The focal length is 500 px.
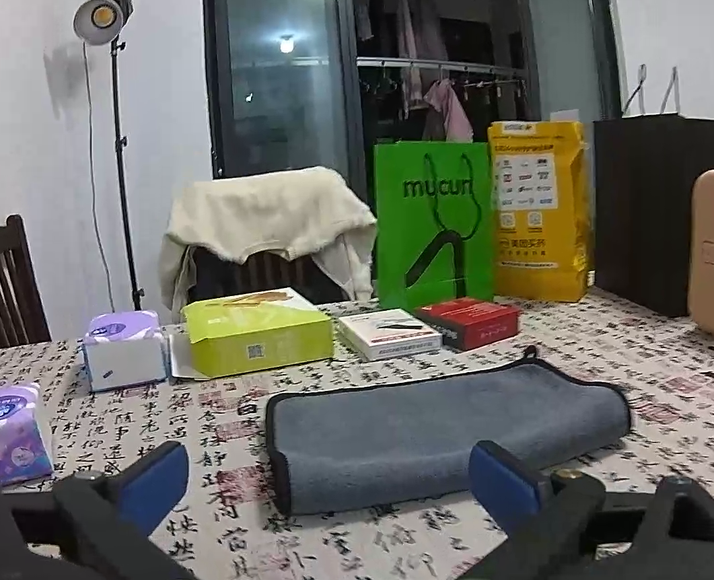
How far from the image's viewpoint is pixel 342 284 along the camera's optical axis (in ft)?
5.406

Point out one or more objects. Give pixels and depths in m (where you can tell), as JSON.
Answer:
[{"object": "cream garment", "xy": [266, 219], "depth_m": 1.534}, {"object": "dining table", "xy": [93, 447], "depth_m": 0.409}, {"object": "dark glass door", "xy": [401, 78]}, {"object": "studio lamp", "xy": [101, 17], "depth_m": 1.433}]

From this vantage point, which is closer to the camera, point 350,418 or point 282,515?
point 282,515

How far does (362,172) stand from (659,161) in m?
1.746

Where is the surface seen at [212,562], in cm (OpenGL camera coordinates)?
(-8.9, -17.0, -27.2)

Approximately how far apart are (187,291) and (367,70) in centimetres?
215.2

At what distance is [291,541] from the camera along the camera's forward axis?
0.961 feet

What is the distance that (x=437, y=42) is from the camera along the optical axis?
3.302 meters

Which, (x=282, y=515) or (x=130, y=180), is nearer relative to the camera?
(x=282, y=515)

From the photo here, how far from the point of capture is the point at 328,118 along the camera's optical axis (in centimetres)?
225.7

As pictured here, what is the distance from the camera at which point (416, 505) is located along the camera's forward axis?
1.072ft

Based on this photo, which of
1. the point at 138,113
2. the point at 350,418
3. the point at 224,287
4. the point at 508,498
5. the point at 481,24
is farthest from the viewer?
the point at 481,24

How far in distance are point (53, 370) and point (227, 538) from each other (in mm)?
474

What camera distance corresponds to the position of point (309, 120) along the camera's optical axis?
223.8 centimetres

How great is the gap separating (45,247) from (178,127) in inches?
31.77

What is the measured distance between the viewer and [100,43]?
145.3cm

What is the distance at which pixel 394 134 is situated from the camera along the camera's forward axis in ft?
10.902

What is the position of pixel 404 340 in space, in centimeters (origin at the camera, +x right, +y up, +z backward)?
(5.9, -6.2, -61.9)
